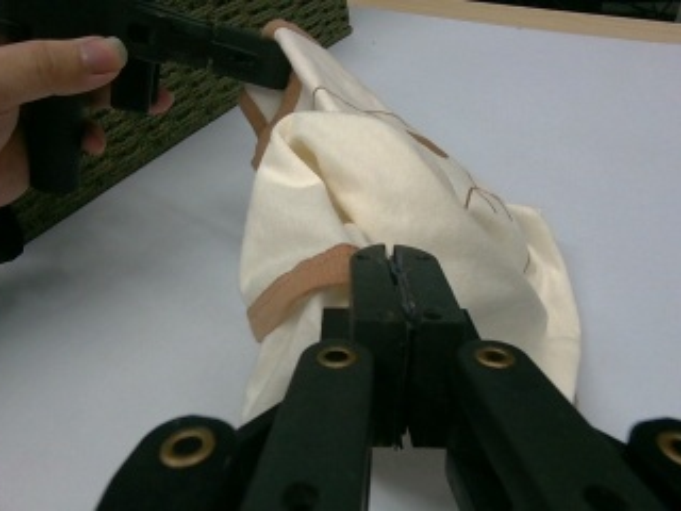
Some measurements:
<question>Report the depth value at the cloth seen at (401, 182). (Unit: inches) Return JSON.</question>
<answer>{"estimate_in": 5.9}</answer>
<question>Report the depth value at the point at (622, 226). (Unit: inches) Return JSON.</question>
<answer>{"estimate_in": 9.4}</answer>
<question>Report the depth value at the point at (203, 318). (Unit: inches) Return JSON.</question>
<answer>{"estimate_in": 9.8}</answer>
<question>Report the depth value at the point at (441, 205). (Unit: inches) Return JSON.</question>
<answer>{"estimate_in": 6.0}</answer>
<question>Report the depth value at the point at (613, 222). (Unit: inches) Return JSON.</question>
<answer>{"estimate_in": 9.5}</answer>
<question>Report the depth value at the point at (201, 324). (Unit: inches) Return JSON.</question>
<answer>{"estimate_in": 9.7}</answer>
